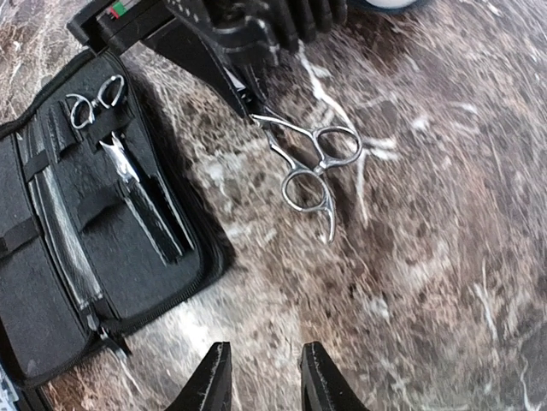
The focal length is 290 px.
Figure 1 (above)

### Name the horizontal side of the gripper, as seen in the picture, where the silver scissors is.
left

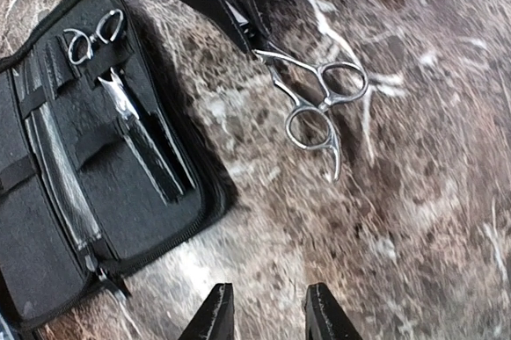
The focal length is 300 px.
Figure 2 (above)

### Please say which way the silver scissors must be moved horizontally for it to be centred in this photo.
right

